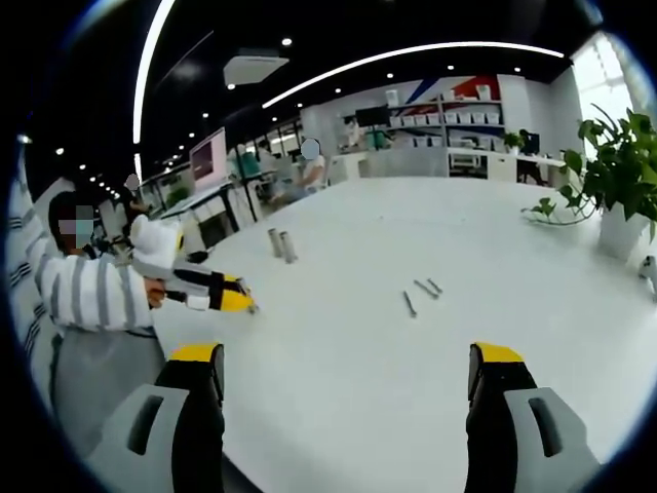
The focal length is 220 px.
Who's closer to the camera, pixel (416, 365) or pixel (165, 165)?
pixel (416, 365)
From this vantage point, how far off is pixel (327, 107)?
5072 mm
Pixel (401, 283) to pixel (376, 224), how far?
258 mm
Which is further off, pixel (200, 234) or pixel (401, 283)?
pixel (200, 234)
